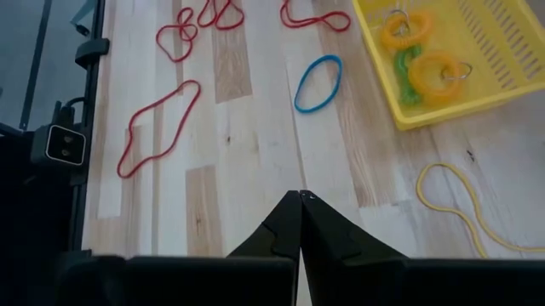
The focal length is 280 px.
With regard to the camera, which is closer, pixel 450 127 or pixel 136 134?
pixel 450 127

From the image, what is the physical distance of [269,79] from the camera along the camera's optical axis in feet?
1.047

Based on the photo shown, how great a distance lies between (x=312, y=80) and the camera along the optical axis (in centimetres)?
30.4

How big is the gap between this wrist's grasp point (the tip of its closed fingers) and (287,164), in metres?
0.175

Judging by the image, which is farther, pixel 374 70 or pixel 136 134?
pixel 136 134

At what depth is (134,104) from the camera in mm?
367

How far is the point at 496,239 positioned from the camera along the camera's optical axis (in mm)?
217

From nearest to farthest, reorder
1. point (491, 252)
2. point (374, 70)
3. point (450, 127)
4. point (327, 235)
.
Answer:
point (327, 235)
point (491, 252)
point (450, 127)
point (374, 70)

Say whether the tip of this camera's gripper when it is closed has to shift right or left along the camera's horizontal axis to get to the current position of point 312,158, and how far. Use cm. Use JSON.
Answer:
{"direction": "right", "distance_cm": 2.9}

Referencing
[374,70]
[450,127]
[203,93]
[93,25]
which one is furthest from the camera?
[93,25]

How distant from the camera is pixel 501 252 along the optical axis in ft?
0.702

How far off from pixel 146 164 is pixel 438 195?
314 millimetres

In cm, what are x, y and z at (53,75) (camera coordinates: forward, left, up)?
(181.0, 145.5, 53.1)

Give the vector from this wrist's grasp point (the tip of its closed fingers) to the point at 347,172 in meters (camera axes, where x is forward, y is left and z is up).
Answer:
(0.155, -0.061, 0.001)

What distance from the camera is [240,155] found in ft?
0.988

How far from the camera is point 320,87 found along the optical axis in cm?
29.8

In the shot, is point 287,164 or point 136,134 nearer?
point 287,164

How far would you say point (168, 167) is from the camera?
32.3 centimetres

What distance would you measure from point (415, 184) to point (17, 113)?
239.9 centimetres

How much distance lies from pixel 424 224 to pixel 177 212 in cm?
24.4

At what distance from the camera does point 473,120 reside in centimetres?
24.7

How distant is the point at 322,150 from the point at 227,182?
4.16 inches

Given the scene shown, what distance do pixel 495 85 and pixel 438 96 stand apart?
0.159 ft

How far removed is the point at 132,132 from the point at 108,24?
0.212 m

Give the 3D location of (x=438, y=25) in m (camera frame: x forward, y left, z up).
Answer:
(0.278, -0.169, 0.132)

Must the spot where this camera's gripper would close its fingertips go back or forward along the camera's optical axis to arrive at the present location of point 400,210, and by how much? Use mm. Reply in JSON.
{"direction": "forward", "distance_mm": 133}

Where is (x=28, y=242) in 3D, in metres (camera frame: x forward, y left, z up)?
(0.589, 0.526, -0.189)
